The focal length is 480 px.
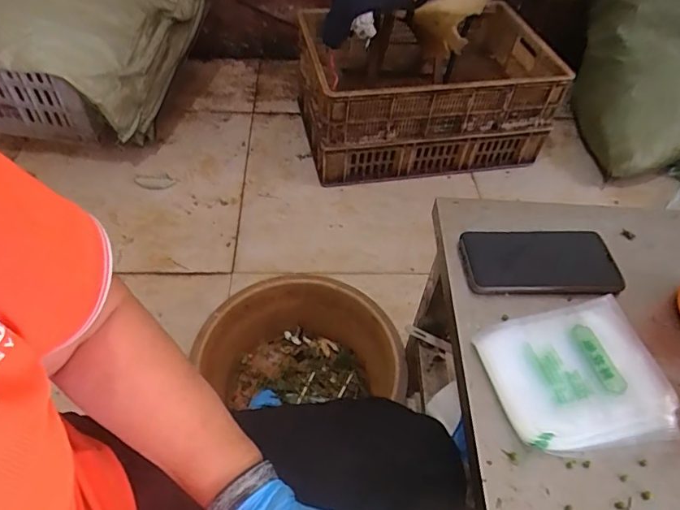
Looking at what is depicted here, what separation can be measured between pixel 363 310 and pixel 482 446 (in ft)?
1.557

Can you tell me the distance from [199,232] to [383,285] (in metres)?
0.458

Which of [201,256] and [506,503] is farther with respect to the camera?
[201,256]

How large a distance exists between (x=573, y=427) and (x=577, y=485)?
0.042 meters

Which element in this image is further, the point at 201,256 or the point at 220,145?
the point at 220,145

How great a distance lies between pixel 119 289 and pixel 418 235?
911 millimetres

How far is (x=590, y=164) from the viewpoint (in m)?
1.434

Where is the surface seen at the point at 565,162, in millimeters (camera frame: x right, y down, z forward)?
(674, -276, 1446)

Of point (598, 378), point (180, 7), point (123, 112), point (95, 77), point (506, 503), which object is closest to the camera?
point (506, 503)

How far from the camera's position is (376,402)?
1.540ft

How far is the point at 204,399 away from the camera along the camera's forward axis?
33.9cm

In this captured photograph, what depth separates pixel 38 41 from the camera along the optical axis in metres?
1.058

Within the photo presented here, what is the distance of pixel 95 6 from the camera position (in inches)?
46.39

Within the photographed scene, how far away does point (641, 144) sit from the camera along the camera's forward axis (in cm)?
131.6

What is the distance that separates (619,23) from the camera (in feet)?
4.276

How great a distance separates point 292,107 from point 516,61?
0.704m

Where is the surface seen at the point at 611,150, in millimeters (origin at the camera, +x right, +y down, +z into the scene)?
(760, -293, 1361)

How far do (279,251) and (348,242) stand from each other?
16.8 centimetres

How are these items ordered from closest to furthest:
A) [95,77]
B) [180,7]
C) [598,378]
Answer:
[598,378] → [95,77] → [180,7]

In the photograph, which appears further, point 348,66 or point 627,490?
point 348,66

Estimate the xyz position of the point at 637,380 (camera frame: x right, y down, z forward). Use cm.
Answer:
(25.6, 10.8, 41.9)

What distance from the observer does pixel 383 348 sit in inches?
32.30

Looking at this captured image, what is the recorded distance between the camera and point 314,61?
47.96 inches
